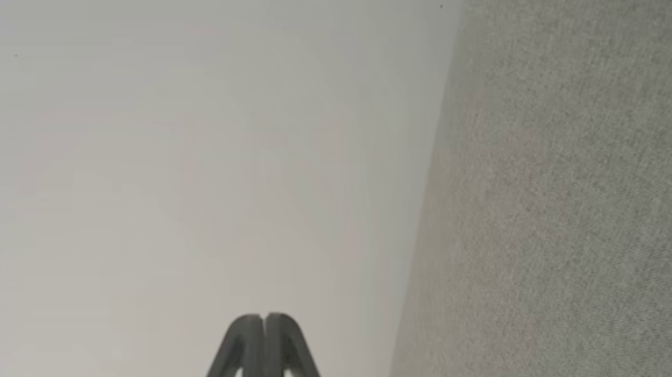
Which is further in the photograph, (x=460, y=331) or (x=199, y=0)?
(x=199, y=0)

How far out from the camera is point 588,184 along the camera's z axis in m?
0.21

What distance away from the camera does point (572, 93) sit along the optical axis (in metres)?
0.23

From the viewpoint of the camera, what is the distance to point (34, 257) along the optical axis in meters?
0.62

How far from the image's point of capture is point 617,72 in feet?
0.67

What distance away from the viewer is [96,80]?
56.3cm

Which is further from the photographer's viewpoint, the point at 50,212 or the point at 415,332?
the point at 50,212

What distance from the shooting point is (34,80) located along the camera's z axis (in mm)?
550

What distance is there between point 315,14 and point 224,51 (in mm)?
95

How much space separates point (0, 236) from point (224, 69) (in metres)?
0.32

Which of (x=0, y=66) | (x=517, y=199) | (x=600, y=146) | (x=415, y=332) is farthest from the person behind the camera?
(x=0, y=66)

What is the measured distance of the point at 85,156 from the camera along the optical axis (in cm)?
59.1

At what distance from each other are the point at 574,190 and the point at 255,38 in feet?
1.36

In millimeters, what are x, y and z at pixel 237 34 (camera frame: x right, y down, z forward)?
(-97, -150, 568)

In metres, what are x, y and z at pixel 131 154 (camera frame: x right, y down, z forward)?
(-0.219, -0.037, 0.601)

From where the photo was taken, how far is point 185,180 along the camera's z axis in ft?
2.04

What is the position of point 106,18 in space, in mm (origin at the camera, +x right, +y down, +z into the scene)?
(-219, -164, 542)

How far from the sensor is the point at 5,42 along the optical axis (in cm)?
53.0

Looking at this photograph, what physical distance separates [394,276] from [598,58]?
517 millimetres

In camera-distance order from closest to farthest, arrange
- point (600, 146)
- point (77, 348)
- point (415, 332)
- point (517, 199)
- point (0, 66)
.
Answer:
point (600, 146) → point (517, 199) → point (415, 332) → point (0, 66) → point (77, 348)

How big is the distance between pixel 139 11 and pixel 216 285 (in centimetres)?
32.4

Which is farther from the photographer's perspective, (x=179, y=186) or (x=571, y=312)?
(x=179, y=186)

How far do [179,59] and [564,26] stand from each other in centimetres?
41.6
